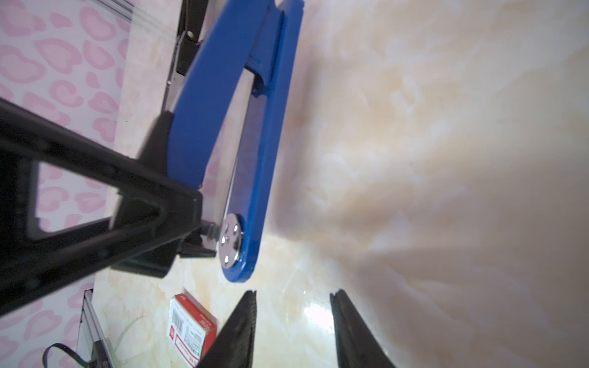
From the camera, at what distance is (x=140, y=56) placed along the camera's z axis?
1.442 feet

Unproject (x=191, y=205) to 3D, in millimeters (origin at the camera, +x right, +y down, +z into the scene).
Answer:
(-41, 8, 84)

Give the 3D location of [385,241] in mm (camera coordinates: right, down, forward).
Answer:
(46, 27, 103)

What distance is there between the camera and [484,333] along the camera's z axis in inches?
3.06

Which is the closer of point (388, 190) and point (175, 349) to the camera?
point (388, 190)

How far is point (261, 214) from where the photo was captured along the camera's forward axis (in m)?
0.105

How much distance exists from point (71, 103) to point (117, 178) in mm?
703

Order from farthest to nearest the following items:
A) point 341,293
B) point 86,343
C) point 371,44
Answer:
point 86,343 → point 371,44 → point 341,293

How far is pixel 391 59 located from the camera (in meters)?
0.109

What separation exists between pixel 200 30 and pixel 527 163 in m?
0.294

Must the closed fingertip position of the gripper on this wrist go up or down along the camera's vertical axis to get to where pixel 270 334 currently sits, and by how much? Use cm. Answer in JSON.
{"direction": "down", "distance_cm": 4.7}

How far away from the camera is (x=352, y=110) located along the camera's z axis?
12.0 centimetres

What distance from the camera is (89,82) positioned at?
543 millimetres

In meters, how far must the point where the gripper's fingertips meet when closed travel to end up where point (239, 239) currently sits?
0.037

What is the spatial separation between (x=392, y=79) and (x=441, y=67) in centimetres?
2.1

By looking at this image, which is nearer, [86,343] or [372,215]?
[372,215]

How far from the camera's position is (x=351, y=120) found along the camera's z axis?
0.120 m

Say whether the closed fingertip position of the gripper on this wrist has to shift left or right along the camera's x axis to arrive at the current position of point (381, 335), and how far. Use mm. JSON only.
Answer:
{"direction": "right", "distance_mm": 44}

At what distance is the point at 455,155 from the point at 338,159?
55mm

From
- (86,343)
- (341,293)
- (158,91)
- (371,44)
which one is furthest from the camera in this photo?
(86,343)

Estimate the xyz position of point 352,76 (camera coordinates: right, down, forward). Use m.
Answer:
(0.036, -0.060, 0.122)

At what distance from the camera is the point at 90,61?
0.541m

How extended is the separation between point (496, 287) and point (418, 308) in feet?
0.097

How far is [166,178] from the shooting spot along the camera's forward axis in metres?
0.077

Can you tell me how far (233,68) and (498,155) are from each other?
118 millimetres

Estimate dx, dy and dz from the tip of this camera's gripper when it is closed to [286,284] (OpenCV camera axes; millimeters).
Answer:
(-3, 12, 43)

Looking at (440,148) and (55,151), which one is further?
(440,148)
